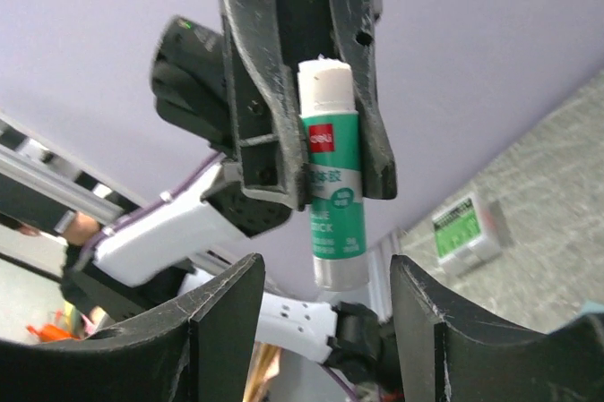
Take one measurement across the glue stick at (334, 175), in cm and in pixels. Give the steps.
Actual size ≈ 7.6 cm
Edges: (325, 59), (344, 290)
Size in pixels = √((344 − 325)² + (290 − 59)²) = 232 px
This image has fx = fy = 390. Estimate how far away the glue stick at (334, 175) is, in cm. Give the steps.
Depth = focal length × actual size / size in pixels = 390 × 7.6 / 232 = 12.8 cm
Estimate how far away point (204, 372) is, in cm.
8.6
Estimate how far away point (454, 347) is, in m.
0.07
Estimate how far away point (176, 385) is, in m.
0.07
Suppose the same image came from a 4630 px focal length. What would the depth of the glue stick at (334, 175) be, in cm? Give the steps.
Depth = focal length × actual size / size in pixels = 4630 × 7.6 / 232 = 151.7 cm
